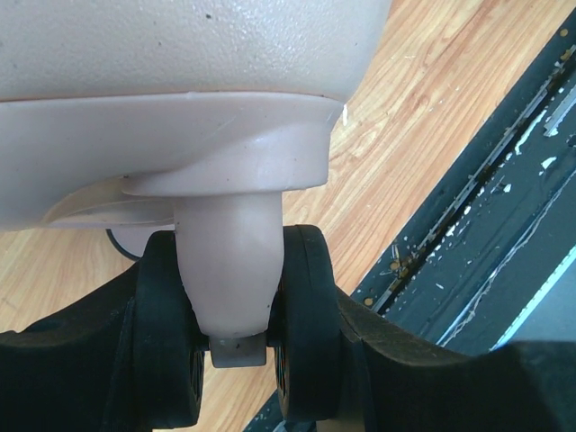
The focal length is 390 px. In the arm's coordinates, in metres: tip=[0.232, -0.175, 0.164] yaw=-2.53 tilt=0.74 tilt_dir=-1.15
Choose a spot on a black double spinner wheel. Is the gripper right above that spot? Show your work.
Black double spinner wheel: at (304, 315)
Spot straight below the gripper: (246, 268)
Error right in the image ≈ 0.002 m
Error up in the image ≈ 0.007 m, ignoring height (the point only appears below the landing spot because of the viewpoint)
Image right, in the arm's axes = (cos(yaw), sin(yaw)) = (cos(-2.53), sin(-2.53)) = (-0.819, -0.574)
Image up, in the arm's axes = (-sin(yaw), cos(yaw)) = (0.574, -0.819)
Move = error right · image right + error up · image up = 0.002 · (-0.819, -0.574) + 0.007 · (0.574, -0.819) = (0.002, -0.007) m
Goal = tip + move = (0.232, -0.175) + (0.002, -0.007) = (0.234, -0.182) m
Length of the move = √(0.002² + (-0.007)²) = 0.007 m
Lined up (within 0.02 m)? 0.007 < 0.02, so yes
